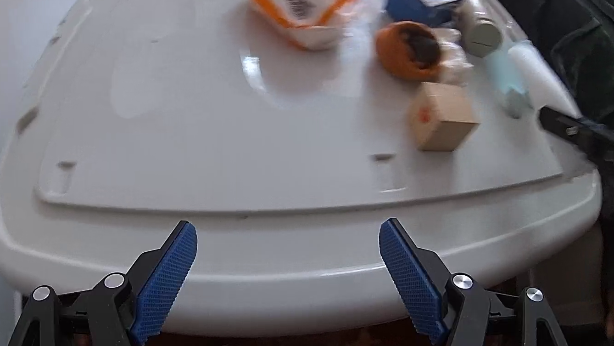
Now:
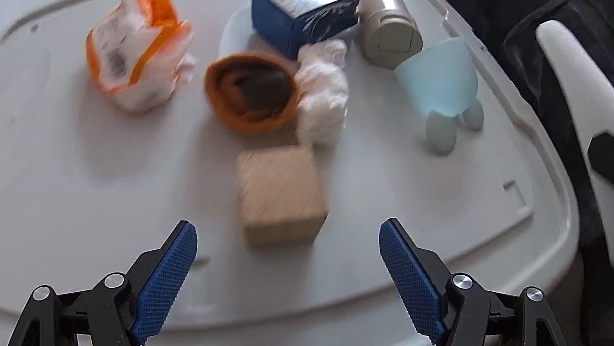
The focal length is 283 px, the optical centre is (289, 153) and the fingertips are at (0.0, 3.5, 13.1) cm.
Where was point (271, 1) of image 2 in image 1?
out of view
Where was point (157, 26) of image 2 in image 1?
out of view
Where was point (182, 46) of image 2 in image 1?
[355, 8]
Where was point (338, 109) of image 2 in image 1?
[469, 70]
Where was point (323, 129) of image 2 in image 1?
[460, 81]
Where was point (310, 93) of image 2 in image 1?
[446, 58]
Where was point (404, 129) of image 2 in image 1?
[492, 97]
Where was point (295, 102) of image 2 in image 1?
[438, 62]
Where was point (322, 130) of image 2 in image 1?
[459, 82]
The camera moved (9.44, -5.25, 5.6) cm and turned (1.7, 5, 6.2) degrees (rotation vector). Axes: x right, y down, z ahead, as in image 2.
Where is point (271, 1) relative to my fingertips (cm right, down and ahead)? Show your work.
In image 1: out of view, so can't triangulate
Depth ≈ 18.5 cm
Right of the camera ≈ -1.3 cm
Down from the camera ≈ -11.0 cm
Offset = (right, down, depth) - fingertips = (-1.3, -11.0, 18.5) - (0.0, 3.5, 13.1) = (-1.3, -14.5, 5.4) cm
Would the fingertips close on that exact spot? no
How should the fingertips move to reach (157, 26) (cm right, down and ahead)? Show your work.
In image 1: out of view, so can't triangulate
Depth ≈ 16.1 cm
Right of the camera ≈ -8.8 cm
Down from the camera ≈ -8.5 cm
Offset = (right, down, depth) - fingertips = (-8.8, -8.5, 16.1) - (0.0, 3.5, 13.1) = (-8.8, -12.0, 3.0) cm
Would the fingertips close on that exact spot? no
